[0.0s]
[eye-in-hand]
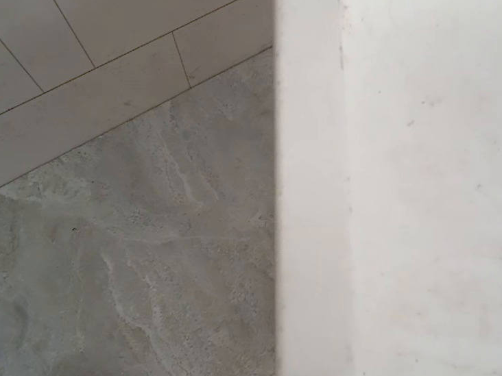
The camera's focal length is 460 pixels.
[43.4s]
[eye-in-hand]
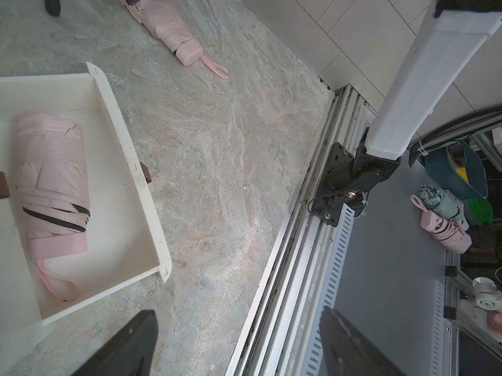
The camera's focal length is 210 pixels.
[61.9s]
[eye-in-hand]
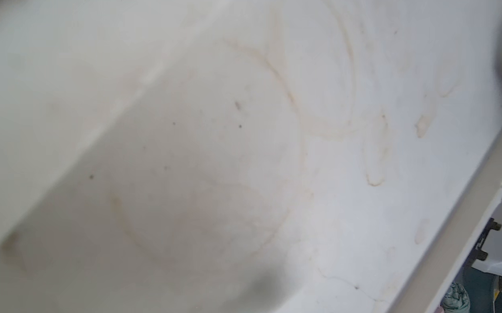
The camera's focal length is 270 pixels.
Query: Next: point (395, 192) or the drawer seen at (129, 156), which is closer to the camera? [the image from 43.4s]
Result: drawer seen at (129, 156)
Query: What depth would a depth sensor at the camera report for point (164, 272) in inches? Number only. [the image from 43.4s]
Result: 9.4
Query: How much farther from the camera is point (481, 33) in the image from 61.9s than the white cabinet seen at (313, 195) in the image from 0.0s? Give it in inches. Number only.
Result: 2.6
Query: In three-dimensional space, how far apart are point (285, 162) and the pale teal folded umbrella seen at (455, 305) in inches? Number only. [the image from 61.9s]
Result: 33.4
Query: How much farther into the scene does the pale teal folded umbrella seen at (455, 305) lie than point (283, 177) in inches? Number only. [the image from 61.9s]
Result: 24.5
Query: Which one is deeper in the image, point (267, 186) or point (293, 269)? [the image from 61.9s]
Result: point (293, 269)
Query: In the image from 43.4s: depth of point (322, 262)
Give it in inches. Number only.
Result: 17.3
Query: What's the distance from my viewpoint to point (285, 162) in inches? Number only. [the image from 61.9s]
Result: 3.8
